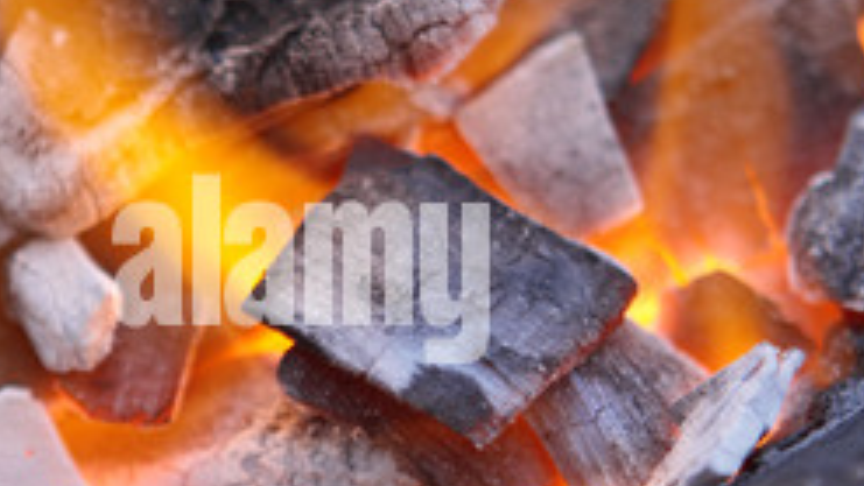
The charred wood piece located at (432, 326) lies at roughly 19.1 cm from the camera.
distance from the burning charcoal located at (190, 29) to the charred wood piece located at (432, 326) is roughly 5.0 cm
The burning charcoal located at (190, 29) appears at a camera distance of 20.2 cm.
From the viewpoint of this photo, the spot at (187, 243) is 21.2 cm away.
Seen from the camera, the spot at (131, 201) lies at a depth of 21.0 cm.
The spot at (68, 312) is at a depth of 20.3 cm.
The 3D distance between the spot at (131, 201) and the spot at (526, 243) comes to 5.3 cm.
In this image, the depth of the spot at (526, 243) is roughly 19.6 cm.
